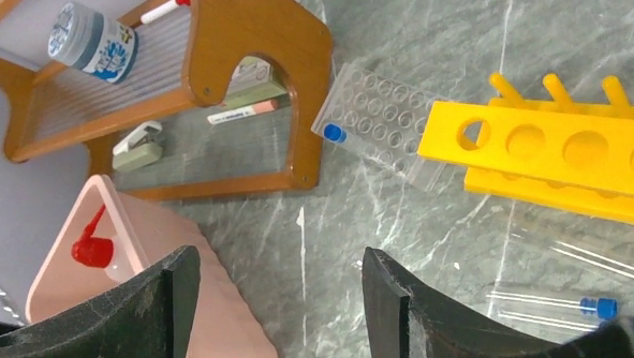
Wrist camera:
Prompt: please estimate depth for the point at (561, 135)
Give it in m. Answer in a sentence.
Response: It's 0.265 m away.

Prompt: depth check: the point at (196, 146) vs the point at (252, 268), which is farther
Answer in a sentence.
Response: The point at (196, 146), it's more distant.

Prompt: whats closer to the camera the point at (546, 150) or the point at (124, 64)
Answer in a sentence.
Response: The point at (546, 150) is nearer.

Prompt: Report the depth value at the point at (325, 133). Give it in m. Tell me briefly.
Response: About 0.386 m.

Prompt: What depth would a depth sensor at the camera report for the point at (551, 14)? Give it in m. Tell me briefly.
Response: 0.383 m from the camera.

